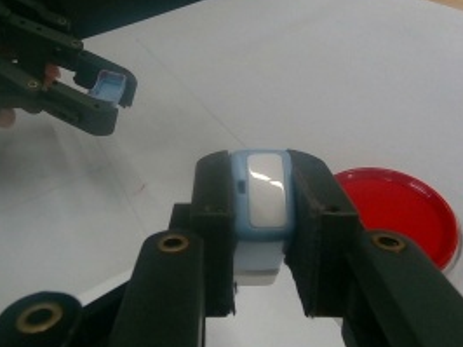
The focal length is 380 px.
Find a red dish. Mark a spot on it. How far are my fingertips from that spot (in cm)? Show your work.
Where the fingertips would meet: at (253, 190), depth ≈ 11.2 cm
Red dish: at (404, 210), depth ≈ 20.5 cm
Forward = object depth - fingertip depth = 20.5 - 11.2 = 9.3 cm
Right of the fingertips ≈ 9.0 cm
Down from the fingertips ≈ 1.7 cm
Total distance = sqrt(forward^2 + right^2 + down^2) = sqrt(9.3^2 + 9.0^2 + 1.7^2) = 13.1 cm
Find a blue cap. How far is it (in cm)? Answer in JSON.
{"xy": [110, 86], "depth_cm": 22.7}
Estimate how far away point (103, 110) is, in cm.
21.0
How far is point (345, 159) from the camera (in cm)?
25.7
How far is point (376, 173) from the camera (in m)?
0.224
